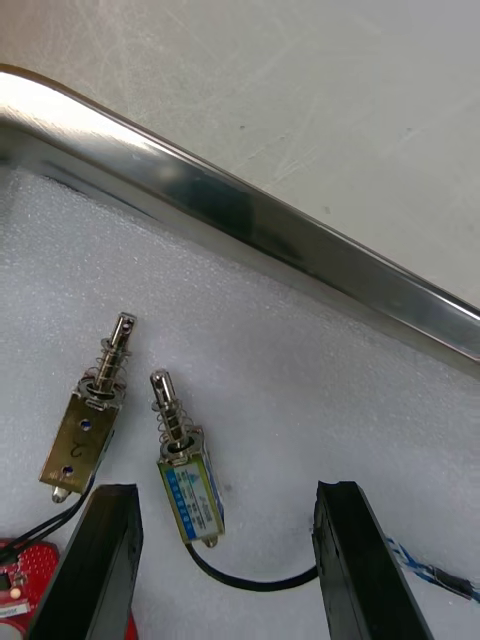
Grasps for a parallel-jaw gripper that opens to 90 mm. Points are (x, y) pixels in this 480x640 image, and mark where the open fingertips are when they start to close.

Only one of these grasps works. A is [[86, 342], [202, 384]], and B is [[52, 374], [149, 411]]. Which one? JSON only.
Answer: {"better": "B", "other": "slips"}

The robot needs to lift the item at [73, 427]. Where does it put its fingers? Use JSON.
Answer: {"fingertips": [[39, 378], [155, 421]]}

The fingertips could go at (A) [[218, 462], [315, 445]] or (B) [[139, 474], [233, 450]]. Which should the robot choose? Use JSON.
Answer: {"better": "B", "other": "finger_hits_object"}

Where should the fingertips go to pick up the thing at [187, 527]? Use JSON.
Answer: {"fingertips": [[129, 472], [240, 442]]}

